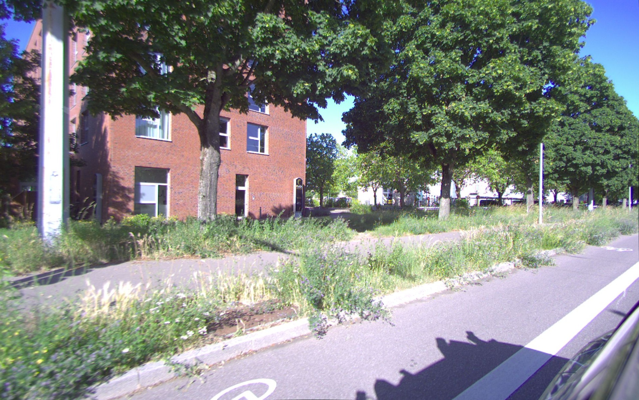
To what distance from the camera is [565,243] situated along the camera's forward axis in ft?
31.2

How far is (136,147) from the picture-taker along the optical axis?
61.5 ft

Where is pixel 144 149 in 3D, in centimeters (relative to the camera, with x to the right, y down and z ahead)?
(-982, -258, 1902)

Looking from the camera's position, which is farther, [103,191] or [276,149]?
[276,149]

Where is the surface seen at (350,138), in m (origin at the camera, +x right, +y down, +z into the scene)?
(2.20, -3.42, 20.42)

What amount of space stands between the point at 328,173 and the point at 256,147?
15899 mm

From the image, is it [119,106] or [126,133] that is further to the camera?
[126,133]

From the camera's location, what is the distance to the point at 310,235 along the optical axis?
8777 mm

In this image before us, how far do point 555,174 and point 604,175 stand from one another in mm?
3744

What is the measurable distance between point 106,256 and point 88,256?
337 mm

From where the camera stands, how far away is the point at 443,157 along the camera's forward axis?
48.3 feet

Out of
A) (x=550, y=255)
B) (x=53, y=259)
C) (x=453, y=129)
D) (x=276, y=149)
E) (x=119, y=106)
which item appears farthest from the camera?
(x=276, y=149)

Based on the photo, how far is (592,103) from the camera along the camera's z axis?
3000 centimetres

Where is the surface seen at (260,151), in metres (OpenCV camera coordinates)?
(-4.80, -3.81, 29.05)

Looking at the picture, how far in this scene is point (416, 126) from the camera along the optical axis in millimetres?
15824

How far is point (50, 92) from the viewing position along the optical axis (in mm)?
6127

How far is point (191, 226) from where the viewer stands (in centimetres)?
748

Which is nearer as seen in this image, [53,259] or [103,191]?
[53,259]

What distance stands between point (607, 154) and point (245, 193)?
1142 inches

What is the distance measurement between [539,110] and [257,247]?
11.0 m

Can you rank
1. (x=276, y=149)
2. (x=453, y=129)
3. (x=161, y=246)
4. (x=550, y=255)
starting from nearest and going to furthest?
(x=161, y=246)
(x=550, y=255)
(x=453, y=129)
(x=276, y=149)

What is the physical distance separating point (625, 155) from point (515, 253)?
101 ft

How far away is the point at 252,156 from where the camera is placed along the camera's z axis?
24419 millimetres
